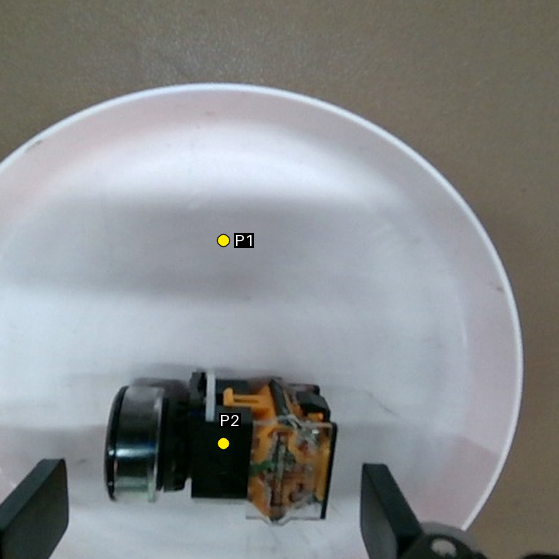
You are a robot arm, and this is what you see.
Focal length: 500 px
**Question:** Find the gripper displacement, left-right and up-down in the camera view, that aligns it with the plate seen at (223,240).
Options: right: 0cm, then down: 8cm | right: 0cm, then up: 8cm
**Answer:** right: 0cm, then up: 8cm

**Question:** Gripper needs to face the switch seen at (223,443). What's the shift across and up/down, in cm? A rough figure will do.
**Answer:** right: 0cm, then up: 2cm

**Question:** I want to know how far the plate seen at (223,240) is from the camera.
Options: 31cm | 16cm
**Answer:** 16cm

